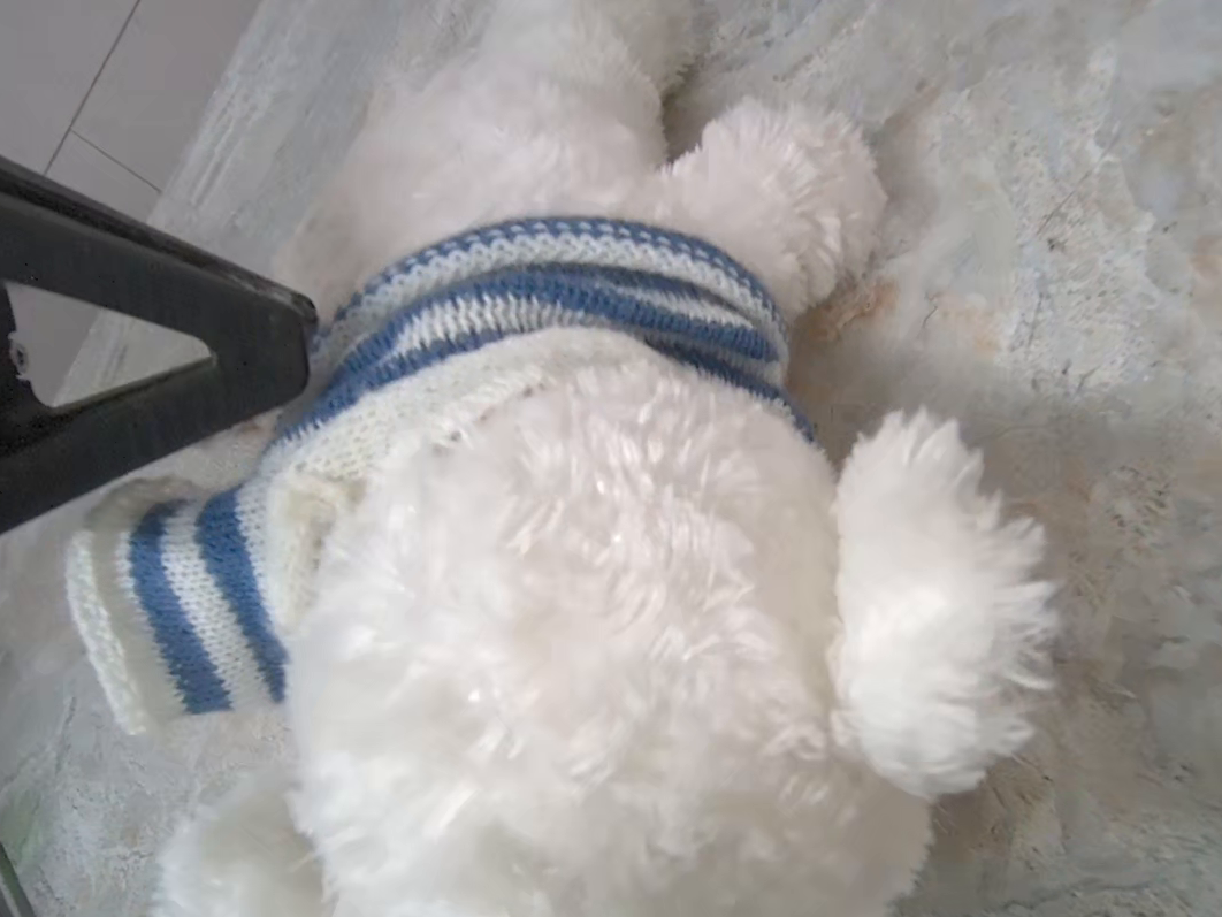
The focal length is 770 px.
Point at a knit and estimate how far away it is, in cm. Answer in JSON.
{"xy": [519, 304], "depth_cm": 14.5}
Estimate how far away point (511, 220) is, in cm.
15.5
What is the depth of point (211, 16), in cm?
58.9
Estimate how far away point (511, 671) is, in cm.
10.7
